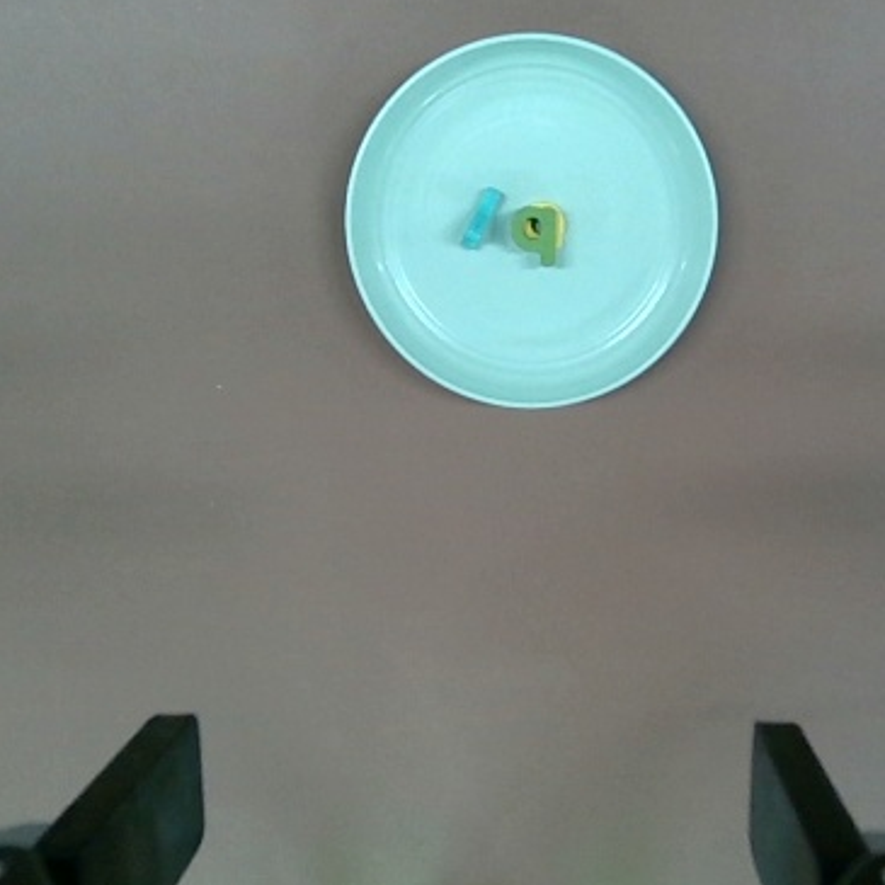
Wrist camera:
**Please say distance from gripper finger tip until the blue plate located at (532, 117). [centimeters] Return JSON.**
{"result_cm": 39.9}

